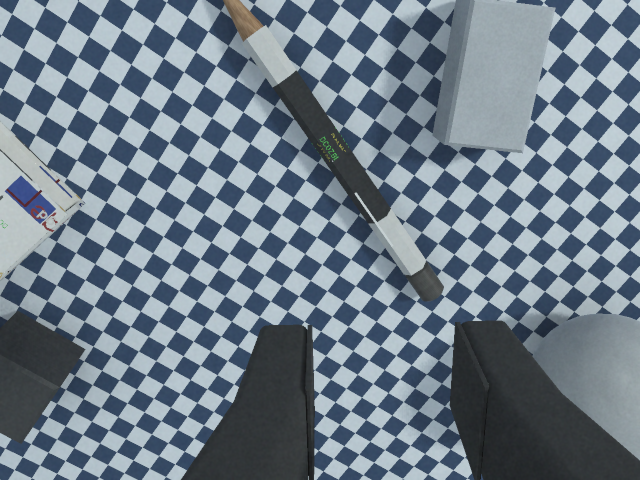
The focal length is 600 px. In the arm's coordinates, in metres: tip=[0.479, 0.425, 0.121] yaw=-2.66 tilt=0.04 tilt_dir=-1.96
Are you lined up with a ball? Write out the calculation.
Ball: at (598, 371)
Going straight down, the gripper lands at: (338, 187)
Gap right in the picture: about 0.085 m
Gap up in the picture: about -0.055 m
Picture right, in the arm's axes = (cos(yaw), sin(yaw)) = (cos(-2.66), sin(-2.66)) = (-0.886, -0.463)
Picture up, in the arm's axes = (-sin(yaw), cos(yaw)) = (0.463, -0.886)
Move = gap right * picture right + gap up * picture up = 0.085 * (-0.886, -0.463) + (-0.055) * (0.463, -0.886) = (-0.101, 0.009) m
Target = tip + move = (0.479, 0.425) + (-0.101, 0.009) = (0.378, 0.434) m
Length of the move = sqrt((-0.101)^2 + 0.009^2) = 0.101 m
Lined up (within 0.02 m)? 0.101 >= 0.02, so no
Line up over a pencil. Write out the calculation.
Pencil: at (334, 150)
Going straight down, the gripper lands at: (338, 187)
Gap right in the picture: about -0.002 m
Gap up in the picture: about 0.016 m
Picture right, in the arm's axes = (cos(yaw), sin(yaw)) = (cos(-2.66), sin(-2.66)) = (-0.886, -0.463)
Picture up, in the arm's axes = (-sin(yaw), cos(yaw)) = (0.463, -0.886)
Move = gap right * picture right + gap up * picture up = -0.002 * (-0.886, -0.463) + 0.016 * (0.463, -0.886) = (0.009, -0.013) m
Target = tip + move = (0.479, 0.425) + (0.009, -0.013) = (0.488, 0.412) m
Length of the move = sqrt(0.009^2 + (-0.013)^2) = 0.016 m
Lined up already (within 0.02 m)? 0.016 < 0.02, so yes
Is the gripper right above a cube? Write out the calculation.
Cube: at (30, 372)
Going straight down, the gripper lands at: (338, 187)
Gap right in the picture: about -0.112 m
Gap up in the picture: about -0.057 m
Picture right, in the arm's axes = (cos(yaw), sin(yaw)) = (cos(-2.66), sin(-2.66)) = (-0.886, -0.463)
Picture up, in the arm's axes = (-sin(yaw), cos(yaw)) = (0.463, -0.886)
Move = gap right * picture right + gap up * picture up = -0.112 * (-0.886, -0.463) + (-0.057) * (0.463, -0.886) = (0.073, 0.102) m
Target = tip + move = (0.479, 0.425) + (0.073, 0.102) = (0.552, 0.527) m
Length of the move = sqrt(0.073^2 + 0.102^2) = 0.125 m
Lined up (within 0.02 m)? 0.125 >= 0.02, so no
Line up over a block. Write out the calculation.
Block: at (491, 74)
Going straight down, the gripper lands at: (338, 187)
Gap right in the picture: about 0.049 m
Gap up in the picture: about 0.041 m
Picture right, in the arm's axes = (cos(yaw), sin(yaw)) = (cos(-2.66), sin(-2.66)) = (-0.886, -0.463)
Picture up, in the arm's axes = (-sin(yaw), cos(yaw)) = (0.463, -0.886)
Move = gap right * picture right + gap up * picture up = 0.049 * (-0.886, -0.463) + 0.041 * (0.463, -0.886) = (-0.024, -0.059) m
Target = tip + move = (0.479, 0.425) + (-0.024, -0.059) = (0.455, 0.366) m
Length of the move = sqrt((-0.024)^2 + (-0.059)^2) = 0.064 m
Lined up already (within 0.02 m)? 0.064 >= 0.02, so no
